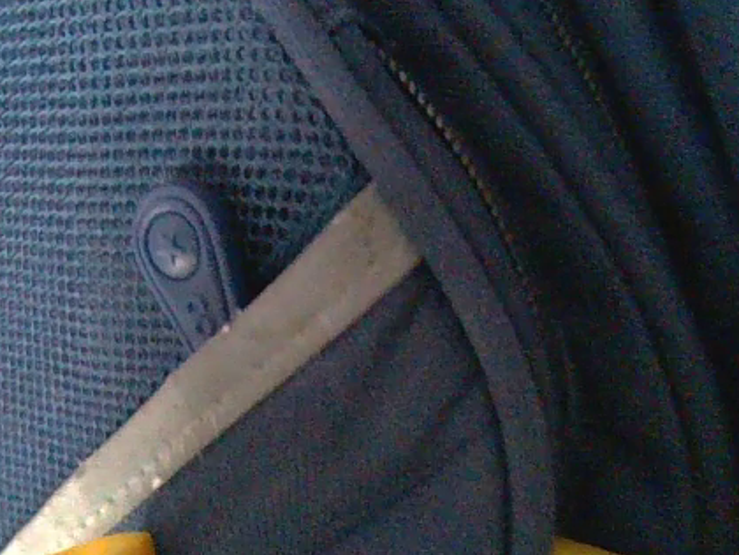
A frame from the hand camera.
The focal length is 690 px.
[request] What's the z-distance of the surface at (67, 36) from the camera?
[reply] 8.9 cm
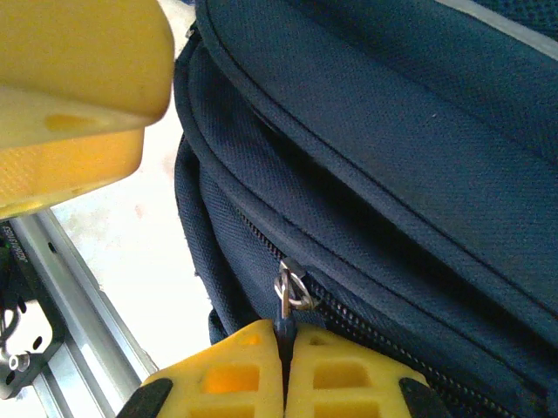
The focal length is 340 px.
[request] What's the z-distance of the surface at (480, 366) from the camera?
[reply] 6.9 cm
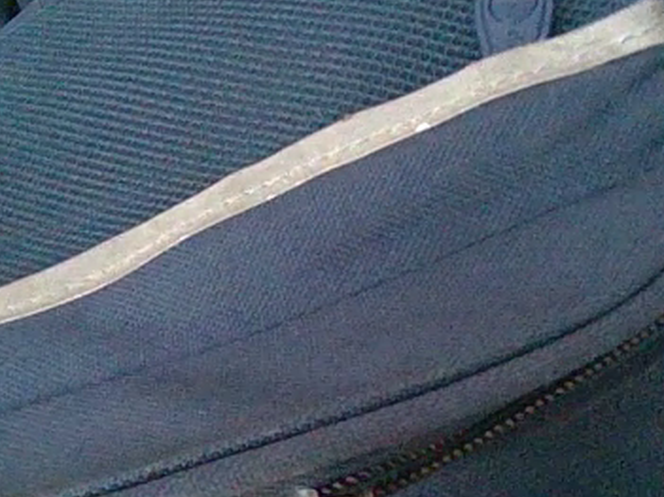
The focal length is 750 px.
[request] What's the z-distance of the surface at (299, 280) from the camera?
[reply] 11.4 cm
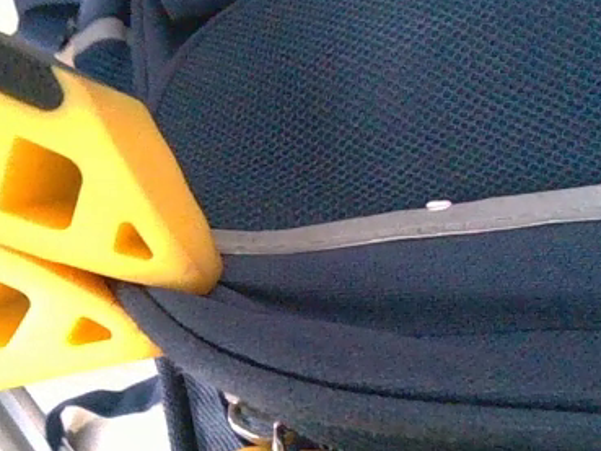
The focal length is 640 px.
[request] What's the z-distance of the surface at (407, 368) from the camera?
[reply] 8.5 cm
